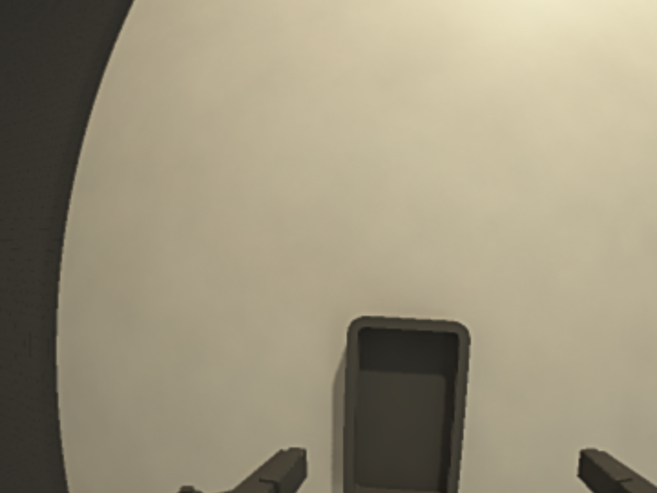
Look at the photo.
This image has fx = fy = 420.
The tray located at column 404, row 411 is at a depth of 0.228 m.
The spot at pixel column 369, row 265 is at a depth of 0.248 m.
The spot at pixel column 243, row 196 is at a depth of 0.273 m.
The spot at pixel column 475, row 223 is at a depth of 0.237 m.
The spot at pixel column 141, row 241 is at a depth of 0.287 m.
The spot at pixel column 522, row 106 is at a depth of 0.242 m.
